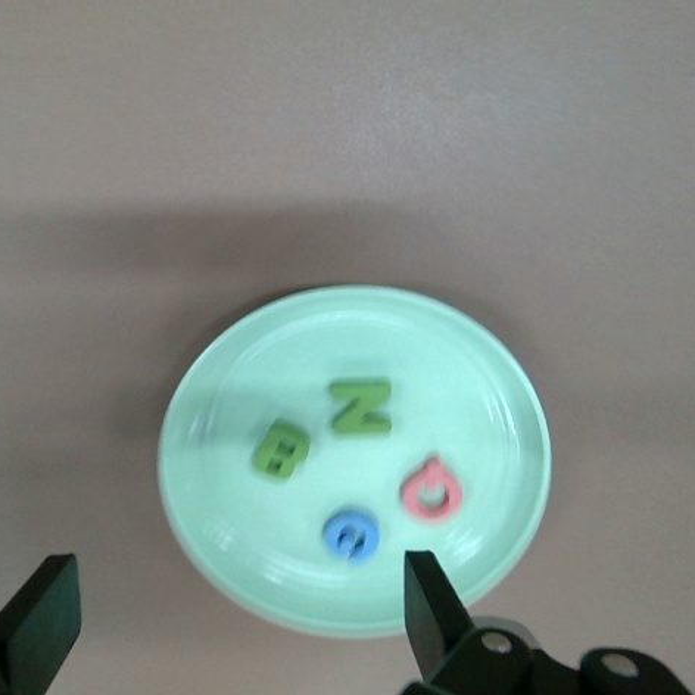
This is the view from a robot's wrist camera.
Would the tool's pointing direction hit within 2.5 cm of the green letter at [358, 418]?
(A) Yes (B) No
(B) No
What's the along-axis gap between the gripper tips and the green letter at [358, 418]?
(A) 14 cm (B) 8 cm (C) 44 cm (D) 25 cm
(A) 14 cm
